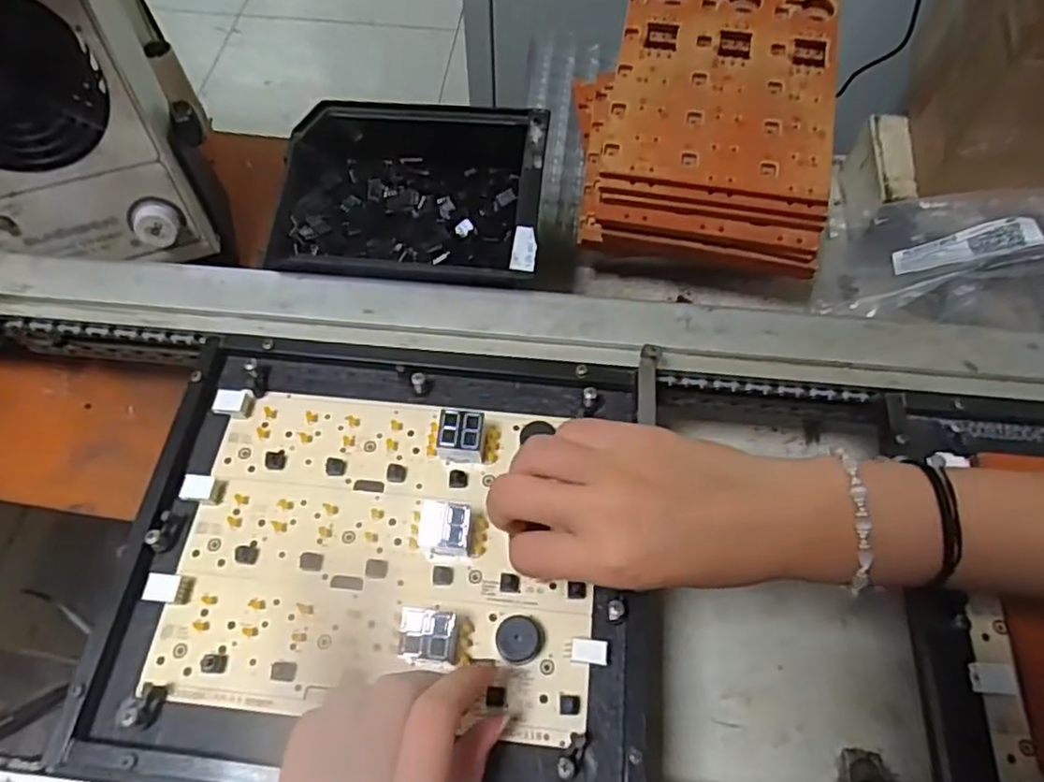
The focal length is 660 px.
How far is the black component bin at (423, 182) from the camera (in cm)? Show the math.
Edges: (284, 178), (541, 199)
Real span ≈ 18.1 cm
Apparent span = √((541 - 284)² + (199 - 178)²) = 258 px
Depth = focal length × real span / apparent span = 660 × 18.1 / 258 = 46.3 cm
